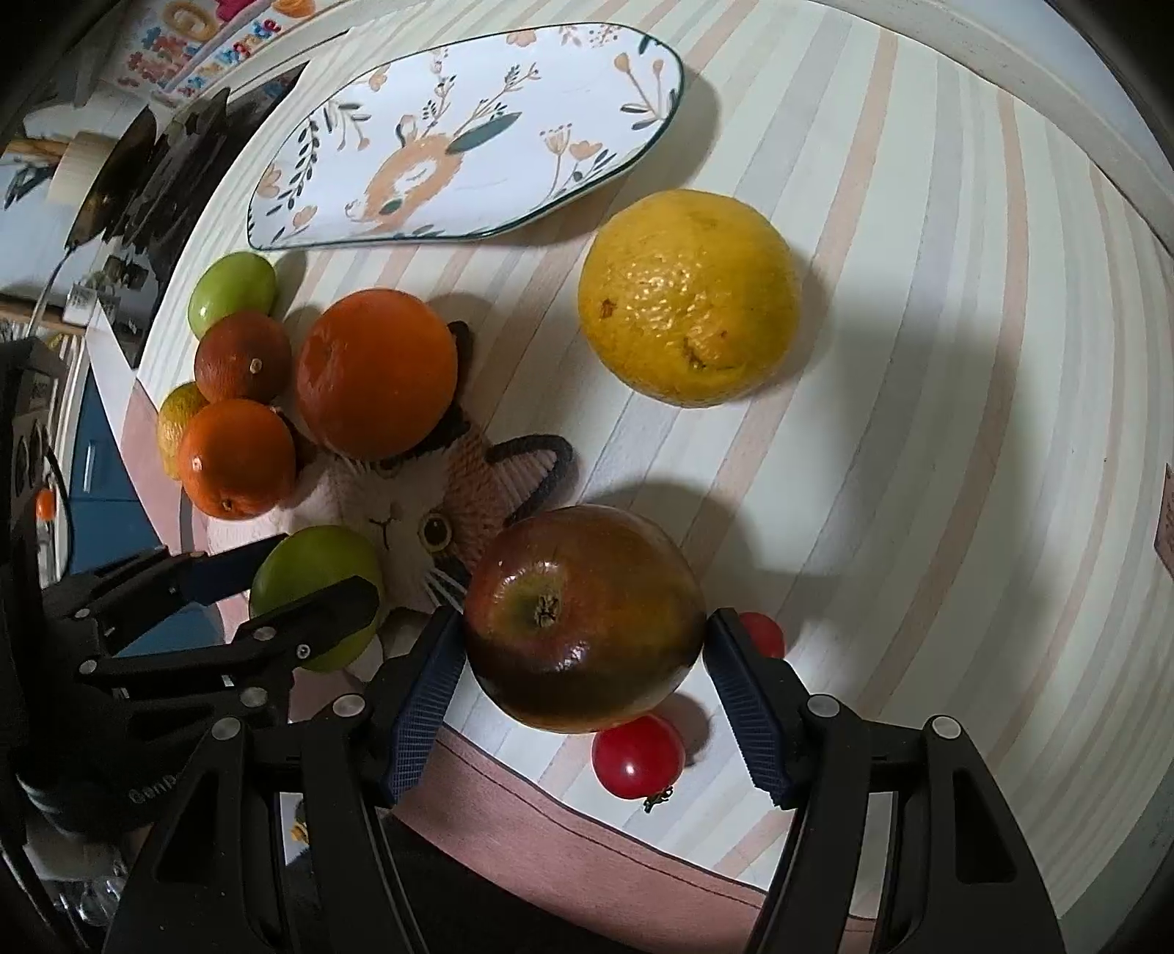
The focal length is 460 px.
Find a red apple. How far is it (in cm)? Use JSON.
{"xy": [585, 607], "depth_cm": 9.5}
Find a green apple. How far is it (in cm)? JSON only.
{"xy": [315, 558], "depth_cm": 14.5}
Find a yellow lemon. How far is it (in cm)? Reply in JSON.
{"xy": [687, 286], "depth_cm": 9.1}
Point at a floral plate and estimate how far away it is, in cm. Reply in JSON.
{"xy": [470, 137], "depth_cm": 16.7}
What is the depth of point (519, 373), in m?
0.16
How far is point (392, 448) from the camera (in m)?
0.15
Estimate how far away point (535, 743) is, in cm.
15.7
